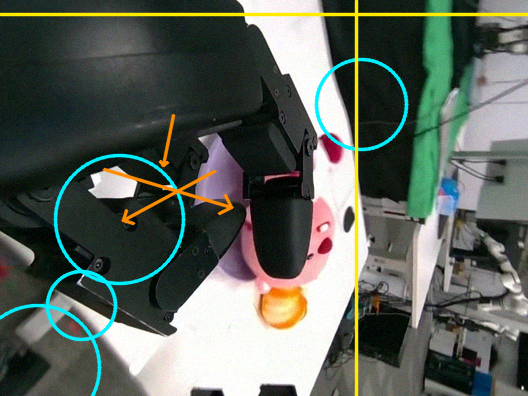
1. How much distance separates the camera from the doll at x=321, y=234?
35.9 centimeters.
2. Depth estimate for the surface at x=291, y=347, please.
57.3 centimeters.
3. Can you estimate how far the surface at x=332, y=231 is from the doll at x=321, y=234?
2.2 centimeters.
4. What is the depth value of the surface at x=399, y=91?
83.6 centimeters.
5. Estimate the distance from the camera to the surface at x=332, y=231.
37.5 centimeters.
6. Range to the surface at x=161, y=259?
9.4 centimeters.
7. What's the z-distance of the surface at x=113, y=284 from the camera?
8.1 centimeters.
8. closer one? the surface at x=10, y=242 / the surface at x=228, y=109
The surface at x=228, y=109.
